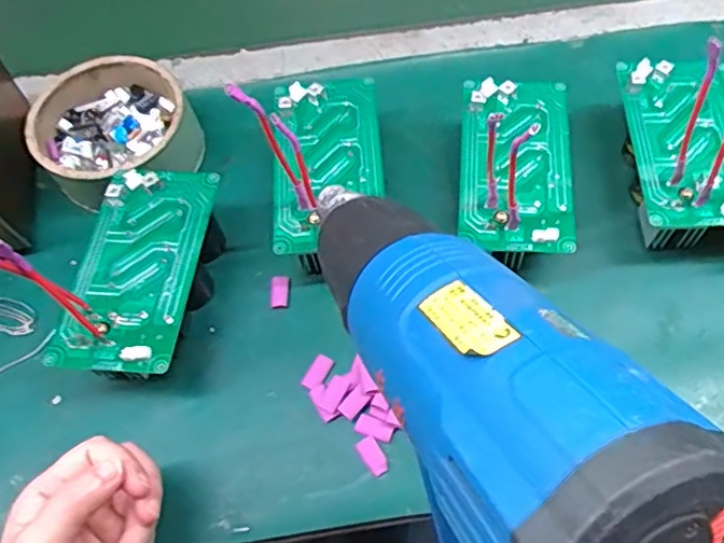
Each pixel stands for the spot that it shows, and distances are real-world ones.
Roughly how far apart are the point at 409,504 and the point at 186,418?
16.5cm

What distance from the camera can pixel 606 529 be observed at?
5.42 inches

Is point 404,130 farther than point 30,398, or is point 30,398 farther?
point 404,130

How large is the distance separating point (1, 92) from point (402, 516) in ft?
1.70

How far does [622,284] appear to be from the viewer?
0.45 meters

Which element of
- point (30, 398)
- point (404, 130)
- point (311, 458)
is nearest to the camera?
point (311, 458)

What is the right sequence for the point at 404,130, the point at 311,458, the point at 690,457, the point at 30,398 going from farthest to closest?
1. the point at 404,130
2. the point at 30,398
3. the point at 311,458
4. the point at 690,457

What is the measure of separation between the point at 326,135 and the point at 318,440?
8.84 inches

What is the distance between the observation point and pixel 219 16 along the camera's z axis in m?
0.95

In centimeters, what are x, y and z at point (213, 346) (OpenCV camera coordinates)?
(-10.8, 5.5, 46.3)

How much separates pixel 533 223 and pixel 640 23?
0.29 metres

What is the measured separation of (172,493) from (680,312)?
373 mm

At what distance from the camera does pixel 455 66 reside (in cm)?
56.3

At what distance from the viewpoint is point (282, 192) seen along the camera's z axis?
17.64 inches

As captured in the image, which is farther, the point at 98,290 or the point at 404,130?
the point at 404,130

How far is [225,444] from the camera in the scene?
428 mm

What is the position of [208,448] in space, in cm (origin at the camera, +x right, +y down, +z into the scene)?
(-10.3, 12.0, 42.7)

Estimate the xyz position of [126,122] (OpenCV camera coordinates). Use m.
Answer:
(-0.195, -0.124, 0.533)

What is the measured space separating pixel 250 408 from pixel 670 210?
324 millimetres

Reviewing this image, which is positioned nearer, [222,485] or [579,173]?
[222,485]

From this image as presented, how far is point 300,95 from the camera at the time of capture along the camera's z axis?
1.621 ft

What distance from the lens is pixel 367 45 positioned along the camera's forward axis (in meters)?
0.59

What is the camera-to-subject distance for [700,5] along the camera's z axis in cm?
57.5
